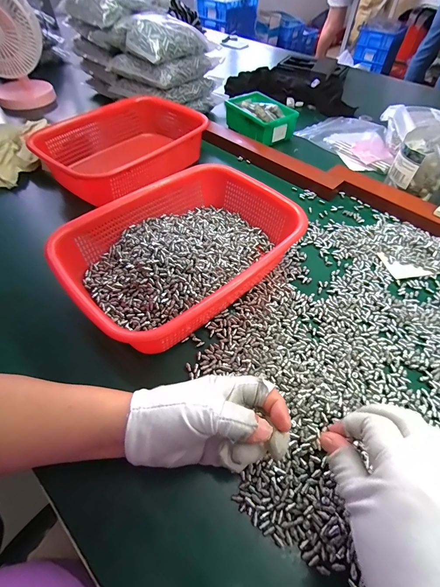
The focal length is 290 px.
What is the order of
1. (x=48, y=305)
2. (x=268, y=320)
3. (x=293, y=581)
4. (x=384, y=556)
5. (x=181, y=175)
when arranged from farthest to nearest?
(x=181, y=175)
(x=48, y=305)
(x=268, y=320)
(x=293, y=581)
(x=384, y=556)

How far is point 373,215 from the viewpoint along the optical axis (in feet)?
1.578

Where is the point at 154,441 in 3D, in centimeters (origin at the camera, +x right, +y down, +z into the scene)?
(-4.7, 10.6, 20.7)

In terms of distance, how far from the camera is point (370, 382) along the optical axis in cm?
30.8

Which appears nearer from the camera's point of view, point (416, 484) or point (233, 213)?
point (416, 484)

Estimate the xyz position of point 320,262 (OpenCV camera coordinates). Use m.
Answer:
(0.146, -0.045, 0.418)

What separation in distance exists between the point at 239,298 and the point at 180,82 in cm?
54.6

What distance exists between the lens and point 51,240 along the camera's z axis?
0.329m

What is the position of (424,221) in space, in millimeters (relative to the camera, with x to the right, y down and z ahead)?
(328, -115, 463)

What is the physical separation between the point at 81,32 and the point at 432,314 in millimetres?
931

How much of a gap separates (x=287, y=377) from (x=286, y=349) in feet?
0.112

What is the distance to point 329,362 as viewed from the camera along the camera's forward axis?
0.322 m

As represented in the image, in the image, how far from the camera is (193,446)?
21.9 centimetres

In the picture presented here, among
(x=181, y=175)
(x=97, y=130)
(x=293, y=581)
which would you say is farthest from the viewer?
(x=97, y=130)

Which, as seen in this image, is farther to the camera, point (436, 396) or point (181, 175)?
point (181, 175)

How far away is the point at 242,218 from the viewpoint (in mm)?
456

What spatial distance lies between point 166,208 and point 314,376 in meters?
0.311

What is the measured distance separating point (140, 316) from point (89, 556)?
0.694ft

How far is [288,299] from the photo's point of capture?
0.369m

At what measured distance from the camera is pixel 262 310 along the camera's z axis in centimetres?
35.6

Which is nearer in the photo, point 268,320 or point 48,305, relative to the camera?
point 268,320

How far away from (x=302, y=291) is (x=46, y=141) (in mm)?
503

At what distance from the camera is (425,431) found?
19.3 centimetres
